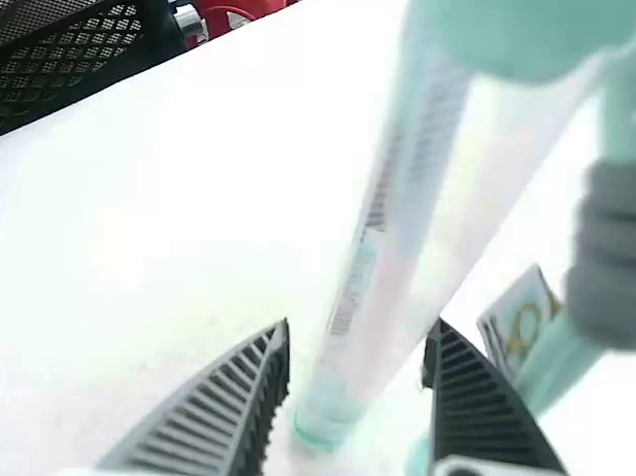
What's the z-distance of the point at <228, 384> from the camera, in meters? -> around 0.099 meters
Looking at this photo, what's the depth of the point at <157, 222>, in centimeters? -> around 29.6 centimeters
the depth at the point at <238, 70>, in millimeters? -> around 373 millimeters
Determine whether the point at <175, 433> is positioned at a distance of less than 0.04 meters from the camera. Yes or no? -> no
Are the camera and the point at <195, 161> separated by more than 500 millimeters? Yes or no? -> no
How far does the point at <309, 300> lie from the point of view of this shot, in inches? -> around 10.1 inches
